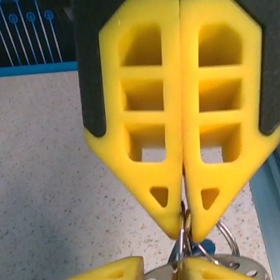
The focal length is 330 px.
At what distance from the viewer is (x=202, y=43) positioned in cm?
8.2

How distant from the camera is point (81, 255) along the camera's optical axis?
29.2cm

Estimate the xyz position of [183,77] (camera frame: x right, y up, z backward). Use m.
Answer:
(0.011, 0.015, -0.079)

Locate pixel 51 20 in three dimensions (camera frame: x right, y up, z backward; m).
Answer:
(-0.174, 0.235, -0.658)

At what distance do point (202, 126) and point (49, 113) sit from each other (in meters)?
0.464

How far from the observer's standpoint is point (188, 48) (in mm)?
77

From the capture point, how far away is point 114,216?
12.79 inches

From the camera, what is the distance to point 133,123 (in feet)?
0.270

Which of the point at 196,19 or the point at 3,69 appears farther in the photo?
the point at 3,69

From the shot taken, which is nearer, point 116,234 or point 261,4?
point 261,4

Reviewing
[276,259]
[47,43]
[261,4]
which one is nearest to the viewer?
[261,4]

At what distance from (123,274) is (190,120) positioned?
0.135 ft

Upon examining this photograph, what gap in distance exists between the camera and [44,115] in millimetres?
513

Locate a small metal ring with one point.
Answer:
(181, 246)

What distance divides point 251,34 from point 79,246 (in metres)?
0.270

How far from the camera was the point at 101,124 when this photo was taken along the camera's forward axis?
8.3cm

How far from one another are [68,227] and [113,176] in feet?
0.263

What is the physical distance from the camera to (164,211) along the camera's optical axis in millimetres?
85
